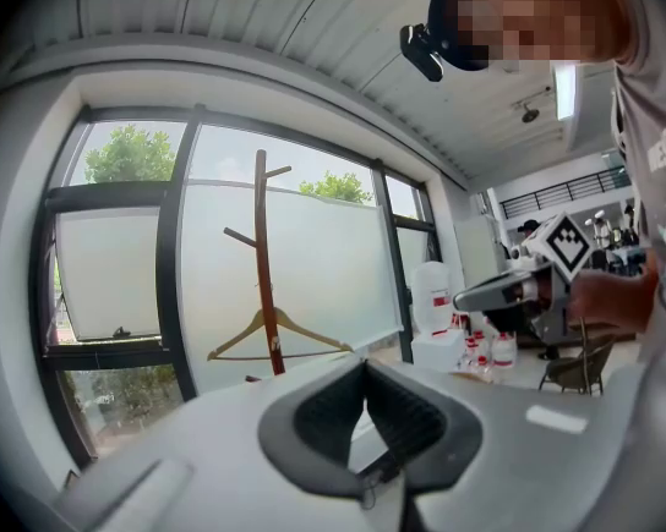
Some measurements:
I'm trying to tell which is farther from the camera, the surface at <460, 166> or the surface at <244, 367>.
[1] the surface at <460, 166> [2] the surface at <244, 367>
1

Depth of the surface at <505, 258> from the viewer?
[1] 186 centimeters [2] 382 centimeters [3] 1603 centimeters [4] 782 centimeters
1

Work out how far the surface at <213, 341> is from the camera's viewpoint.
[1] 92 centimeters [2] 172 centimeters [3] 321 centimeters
1

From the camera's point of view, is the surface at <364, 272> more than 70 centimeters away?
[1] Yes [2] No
1

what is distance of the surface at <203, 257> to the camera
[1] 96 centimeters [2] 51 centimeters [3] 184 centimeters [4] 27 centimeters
1

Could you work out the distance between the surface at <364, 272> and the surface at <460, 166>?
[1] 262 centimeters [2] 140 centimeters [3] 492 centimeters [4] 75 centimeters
1

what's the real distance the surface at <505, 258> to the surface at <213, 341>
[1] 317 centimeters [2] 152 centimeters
1

